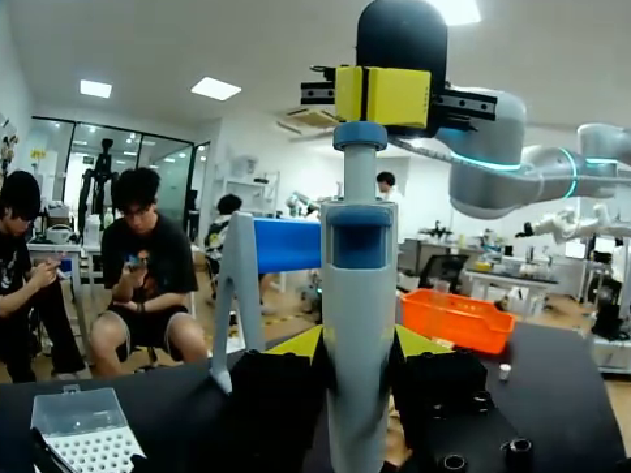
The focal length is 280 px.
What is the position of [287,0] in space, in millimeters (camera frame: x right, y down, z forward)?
(-303, -1805, 1561)

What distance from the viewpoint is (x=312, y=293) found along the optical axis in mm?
3204

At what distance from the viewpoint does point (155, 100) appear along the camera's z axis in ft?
12.214

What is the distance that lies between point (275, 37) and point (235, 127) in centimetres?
285.9

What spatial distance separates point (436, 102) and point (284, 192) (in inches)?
220.91

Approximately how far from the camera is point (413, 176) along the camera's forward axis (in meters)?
5.522

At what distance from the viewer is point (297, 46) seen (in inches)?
88.46

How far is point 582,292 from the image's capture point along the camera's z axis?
2941 millimetres

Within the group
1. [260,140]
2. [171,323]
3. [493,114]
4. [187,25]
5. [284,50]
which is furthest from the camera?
[260,140]

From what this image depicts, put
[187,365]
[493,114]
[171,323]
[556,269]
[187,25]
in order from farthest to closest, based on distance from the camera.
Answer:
[556,269], [187,25], [171,323], [187,365], [493,114]

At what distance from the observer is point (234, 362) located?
456mm

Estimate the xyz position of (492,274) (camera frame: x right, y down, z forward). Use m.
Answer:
(1.180, 0.272, 1.588)

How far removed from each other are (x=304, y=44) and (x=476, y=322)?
2698 millimetres

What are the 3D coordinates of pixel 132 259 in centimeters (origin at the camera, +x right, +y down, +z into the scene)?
(-85.1, 11.5, 107.2)

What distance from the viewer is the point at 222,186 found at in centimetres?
468.2

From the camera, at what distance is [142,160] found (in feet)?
15.471

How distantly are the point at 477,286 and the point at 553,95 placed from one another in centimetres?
236.8

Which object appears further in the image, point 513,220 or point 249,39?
point 513,220

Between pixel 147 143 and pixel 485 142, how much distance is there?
6.040 m

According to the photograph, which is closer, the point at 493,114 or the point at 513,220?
the point at 493,114

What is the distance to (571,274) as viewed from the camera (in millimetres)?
3304

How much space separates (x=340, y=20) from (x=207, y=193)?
375.4cm
